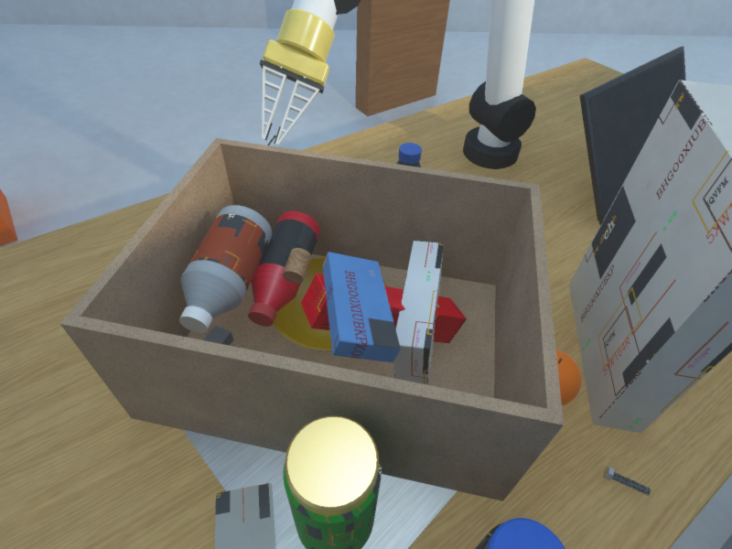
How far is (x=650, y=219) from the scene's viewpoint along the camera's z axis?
45.1 cm

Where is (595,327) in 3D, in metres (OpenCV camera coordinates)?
(0.273, 0.063, 0.540)

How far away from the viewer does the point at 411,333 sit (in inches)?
18.59

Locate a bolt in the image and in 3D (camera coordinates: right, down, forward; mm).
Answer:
(625, 480), at (262, 208, 457)

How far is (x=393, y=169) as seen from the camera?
541 mm

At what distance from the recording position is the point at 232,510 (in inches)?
17.09

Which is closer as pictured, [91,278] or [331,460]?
[331,460]

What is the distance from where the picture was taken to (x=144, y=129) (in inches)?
87.93

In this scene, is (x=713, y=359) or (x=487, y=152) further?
(x=487, y=152)

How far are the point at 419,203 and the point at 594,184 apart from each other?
33.7 centimetres

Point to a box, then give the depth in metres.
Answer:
(359, 309), 0.412 metres

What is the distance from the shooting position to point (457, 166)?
0.854m

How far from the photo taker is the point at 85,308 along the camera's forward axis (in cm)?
38.2

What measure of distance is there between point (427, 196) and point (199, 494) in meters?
0.409

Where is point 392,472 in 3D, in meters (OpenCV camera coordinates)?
(0.027, 0.198, 0.454)

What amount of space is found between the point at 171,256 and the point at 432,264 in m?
0.296

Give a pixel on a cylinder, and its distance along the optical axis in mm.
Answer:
(296, 265), 516 mm

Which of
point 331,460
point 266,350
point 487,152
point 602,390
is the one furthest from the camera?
point 487,152

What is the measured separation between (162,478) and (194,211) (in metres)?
0.287

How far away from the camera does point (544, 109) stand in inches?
40.29

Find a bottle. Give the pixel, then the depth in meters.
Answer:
(274, 264), 0.533 meters
